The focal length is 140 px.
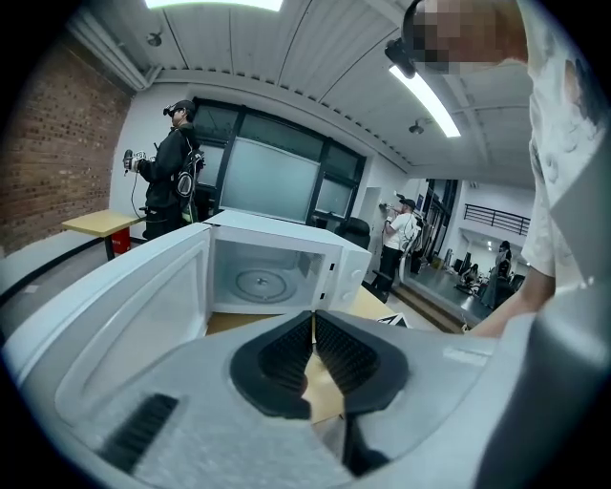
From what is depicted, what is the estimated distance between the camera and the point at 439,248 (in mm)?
4048

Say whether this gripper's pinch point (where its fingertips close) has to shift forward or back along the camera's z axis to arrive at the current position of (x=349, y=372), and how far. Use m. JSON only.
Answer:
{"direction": "back", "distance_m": 0.041}

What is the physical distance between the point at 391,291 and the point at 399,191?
2211 mm

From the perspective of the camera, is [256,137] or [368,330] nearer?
[368,330]

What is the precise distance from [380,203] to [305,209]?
1341 mm

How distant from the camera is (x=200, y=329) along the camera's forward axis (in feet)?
0.778

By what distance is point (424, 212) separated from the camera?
3.461m

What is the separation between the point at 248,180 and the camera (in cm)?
218.9

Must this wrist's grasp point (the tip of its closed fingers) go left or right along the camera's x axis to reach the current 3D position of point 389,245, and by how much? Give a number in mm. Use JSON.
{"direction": "right", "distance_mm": 1227}

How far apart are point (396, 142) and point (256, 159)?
2.608 meters

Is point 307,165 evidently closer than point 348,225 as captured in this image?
No

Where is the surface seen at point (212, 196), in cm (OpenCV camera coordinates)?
(-158.0, -79.9, 208.6)

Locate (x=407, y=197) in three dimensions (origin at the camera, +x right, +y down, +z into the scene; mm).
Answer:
(2403, -1131, 2976)

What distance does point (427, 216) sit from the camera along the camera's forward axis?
345.1 cm

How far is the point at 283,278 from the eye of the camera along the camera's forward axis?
55.2 cm

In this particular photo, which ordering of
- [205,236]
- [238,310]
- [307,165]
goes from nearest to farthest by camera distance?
[205,236] < [238,310] < [307,165]

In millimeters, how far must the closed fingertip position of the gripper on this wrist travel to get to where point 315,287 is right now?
324

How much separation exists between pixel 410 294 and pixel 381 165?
2564mm

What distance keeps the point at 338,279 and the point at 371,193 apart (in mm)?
2519

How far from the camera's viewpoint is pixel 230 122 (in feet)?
6.005

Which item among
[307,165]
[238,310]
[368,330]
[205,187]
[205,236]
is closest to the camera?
[368,330]

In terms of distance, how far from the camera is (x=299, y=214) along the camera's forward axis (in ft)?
8.657

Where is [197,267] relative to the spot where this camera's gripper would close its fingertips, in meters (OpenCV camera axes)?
(-0.219, -0.008, 0.126)

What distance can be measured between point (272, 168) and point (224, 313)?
2450 mm

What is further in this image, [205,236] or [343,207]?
[343,207]

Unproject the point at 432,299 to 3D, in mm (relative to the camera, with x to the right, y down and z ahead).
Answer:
(2244, 990, 1998)

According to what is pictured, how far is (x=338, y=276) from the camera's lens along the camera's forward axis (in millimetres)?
403
